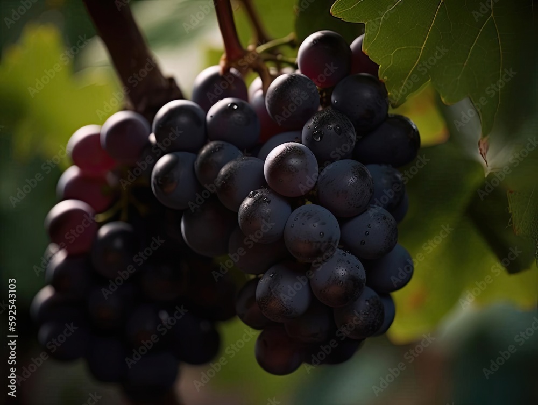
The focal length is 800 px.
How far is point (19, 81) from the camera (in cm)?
36.8
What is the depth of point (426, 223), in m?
0.29
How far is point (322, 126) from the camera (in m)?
0.22
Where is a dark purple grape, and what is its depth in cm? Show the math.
Position in the image: (389, 143)
Opposite edges: (353, 156), (418, 132)
Size in the image = sqrt((418 - 353)^2 + (156 - 132)^2) = 69 px
Actual size ≈ 2.0 cm
Distance from the camera = focal length * actual size / size in the image = 800 * 2.0 / 69 = 23.2 cm
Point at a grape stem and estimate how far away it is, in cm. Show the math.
Position in the image: (277, 43)
Opposite edges: (256, 50), (296, 37)
Size in the image = sqrt((296 - 256)^2 + (50 - 37)^2) = 42 px
Actual size ≈ 1.4 cm
Distance from the camera = focal length * actual size / size in the image = 800 * 1.4 / 42 = 26.7 cm
